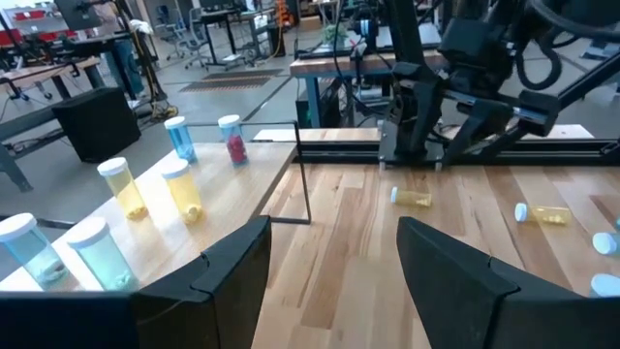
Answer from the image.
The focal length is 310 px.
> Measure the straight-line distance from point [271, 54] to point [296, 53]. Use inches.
148.2 in.
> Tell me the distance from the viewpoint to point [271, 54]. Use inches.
204.0 in.
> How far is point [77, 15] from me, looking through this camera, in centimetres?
322.1 cm.
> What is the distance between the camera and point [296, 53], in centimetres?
171.7 cm.
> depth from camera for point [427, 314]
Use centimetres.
8.6 cm.
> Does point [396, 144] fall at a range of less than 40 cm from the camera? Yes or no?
No.
